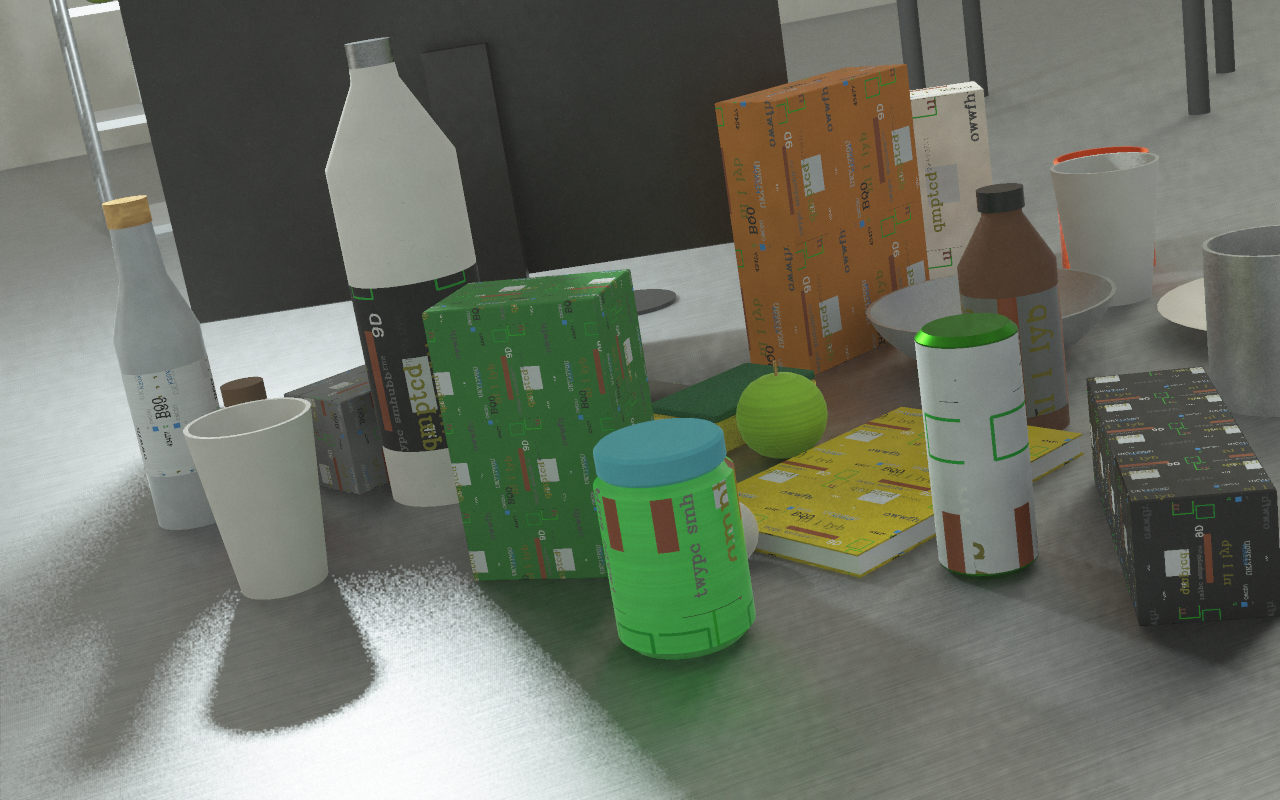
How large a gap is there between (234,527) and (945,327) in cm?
43.9

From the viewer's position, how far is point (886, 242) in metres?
1.325

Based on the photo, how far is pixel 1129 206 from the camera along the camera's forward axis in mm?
1307

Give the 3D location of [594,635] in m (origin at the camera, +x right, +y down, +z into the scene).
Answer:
(-0.024, 0.126, 0.876)

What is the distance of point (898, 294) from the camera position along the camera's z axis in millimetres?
1309

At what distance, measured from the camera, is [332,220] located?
1449 mm

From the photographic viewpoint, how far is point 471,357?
3.052ft

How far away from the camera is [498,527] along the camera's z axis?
960mm

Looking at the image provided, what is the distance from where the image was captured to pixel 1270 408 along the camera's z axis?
103.5cm

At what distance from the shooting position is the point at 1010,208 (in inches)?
40.93

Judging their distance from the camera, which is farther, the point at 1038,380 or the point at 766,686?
the point at 1038,380

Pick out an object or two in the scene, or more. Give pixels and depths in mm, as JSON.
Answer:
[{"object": "bottle", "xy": [1020, 293], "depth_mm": 1038}]

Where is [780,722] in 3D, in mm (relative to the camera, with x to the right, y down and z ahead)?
(64, 148, 752)

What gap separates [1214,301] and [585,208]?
587 millimetres

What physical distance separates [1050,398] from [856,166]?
1.010ft

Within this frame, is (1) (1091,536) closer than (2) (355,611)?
Yes

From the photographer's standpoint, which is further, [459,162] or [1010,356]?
[459,162]

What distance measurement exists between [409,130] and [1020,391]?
444mm
